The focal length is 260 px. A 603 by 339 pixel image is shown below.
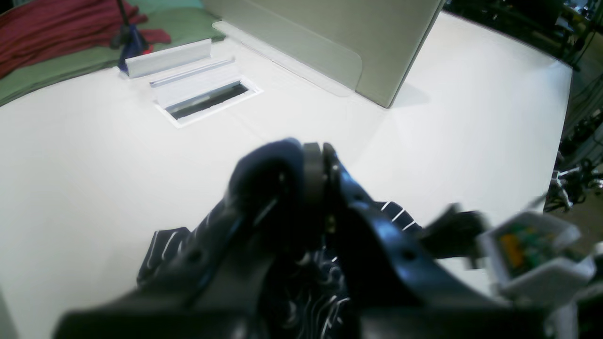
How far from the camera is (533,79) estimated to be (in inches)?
32.48

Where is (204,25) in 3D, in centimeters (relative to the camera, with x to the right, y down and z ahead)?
(-32.1, -46.3, 80.3)

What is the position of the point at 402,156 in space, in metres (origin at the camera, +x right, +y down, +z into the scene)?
(0.203, -0.034, 0.543)

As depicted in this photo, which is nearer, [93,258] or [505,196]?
[93,258]

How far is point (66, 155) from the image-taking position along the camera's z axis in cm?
44.3

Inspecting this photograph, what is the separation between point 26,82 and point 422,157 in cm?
85.7

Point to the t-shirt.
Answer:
(308, 287)

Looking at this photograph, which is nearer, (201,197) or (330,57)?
(201,197)

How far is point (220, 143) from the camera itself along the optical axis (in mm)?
503

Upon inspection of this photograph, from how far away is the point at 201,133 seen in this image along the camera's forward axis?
515 mm

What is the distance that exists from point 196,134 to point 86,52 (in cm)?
40.3

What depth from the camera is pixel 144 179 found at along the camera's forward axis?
431 mm

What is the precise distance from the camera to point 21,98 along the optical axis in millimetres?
513

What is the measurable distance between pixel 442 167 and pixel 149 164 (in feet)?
1.866

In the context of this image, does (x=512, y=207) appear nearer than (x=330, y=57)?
Yes

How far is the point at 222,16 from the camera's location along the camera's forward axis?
85.0 centimetres

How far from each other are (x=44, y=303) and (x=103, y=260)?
0.237ft

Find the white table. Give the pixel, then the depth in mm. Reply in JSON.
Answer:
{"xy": [94, 155], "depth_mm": 450}

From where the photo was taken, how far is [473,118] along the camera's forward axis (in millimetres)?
657
